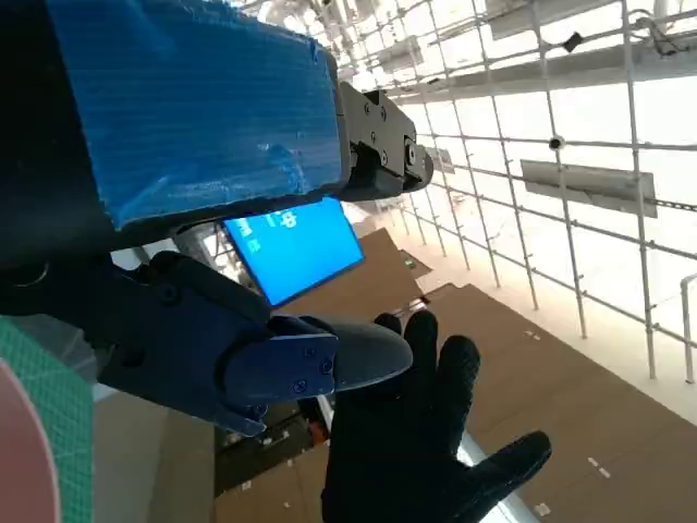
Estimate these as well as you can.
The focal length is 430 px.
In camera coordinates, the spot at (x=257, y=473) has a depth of 2.579 m.
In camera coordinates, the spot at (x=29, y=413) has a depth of 0.255 m.
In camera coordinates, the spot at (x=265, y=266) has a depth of 1.291 m.
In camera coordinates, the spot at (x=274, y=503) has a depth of 2.303 m.
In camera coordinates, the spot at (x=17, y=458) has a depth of 0.247 m.
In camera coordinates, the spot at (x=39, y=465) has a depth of 0.249 m.
